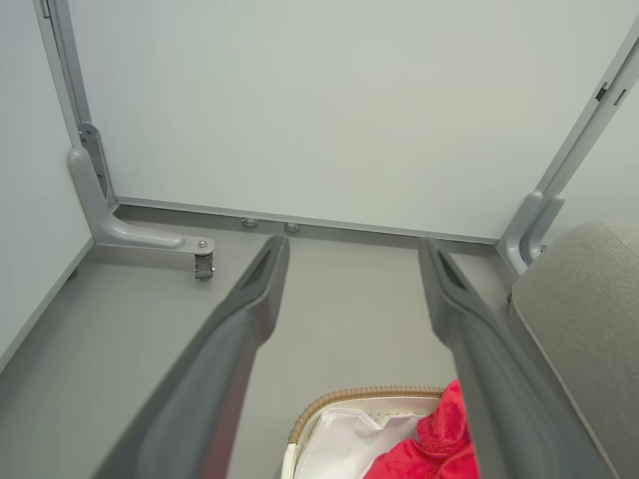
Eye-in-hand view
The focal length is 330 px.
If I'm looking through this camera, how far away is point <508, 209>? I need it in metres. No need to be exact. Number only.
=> 0.76
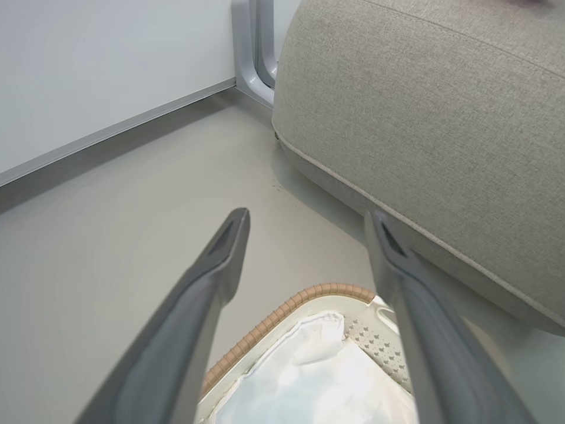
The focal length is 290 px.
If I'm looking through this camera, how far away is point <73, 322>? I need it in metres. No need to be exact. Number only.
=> 0.32
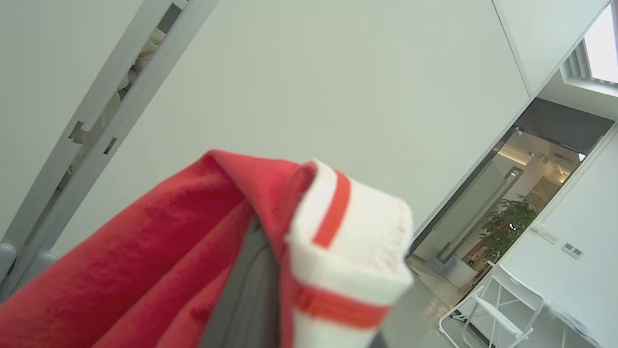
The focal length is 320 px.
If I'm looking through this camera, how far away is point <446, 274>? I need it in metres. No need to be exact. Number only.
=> 3.66
